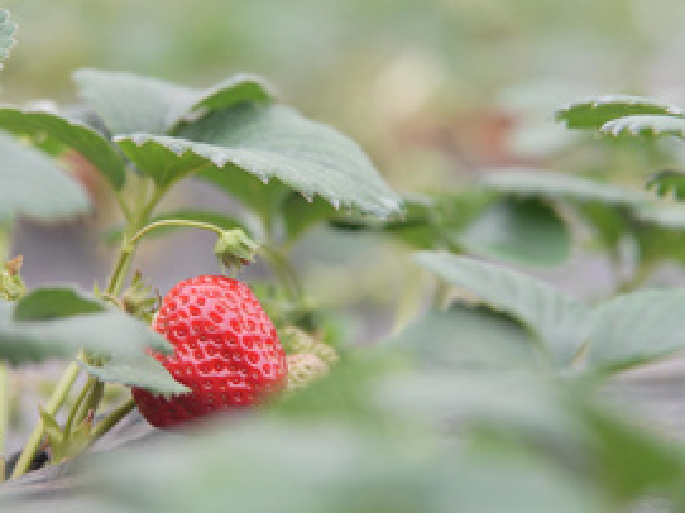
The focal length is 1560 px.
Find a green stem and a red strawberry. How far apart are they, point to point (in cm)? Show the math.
Green stem: at (109, 291), depth ≈ 39.1 cm
Red strawberry: at (213, 352), depth ≈ 37.5 cm
Offset across the image ≈ 3.0 cm
Depth offset = 39.1 - 37.5 = 1.6 cm
Straight-line distance = sqrt(offset across the image^2 + depth offset^2) = sqrt(3.0^2 + 1.6^2) = 3.4 cm
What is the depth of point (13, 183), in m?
0.28
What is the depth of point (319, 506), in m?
0.23
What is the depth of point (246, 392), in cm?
37.8
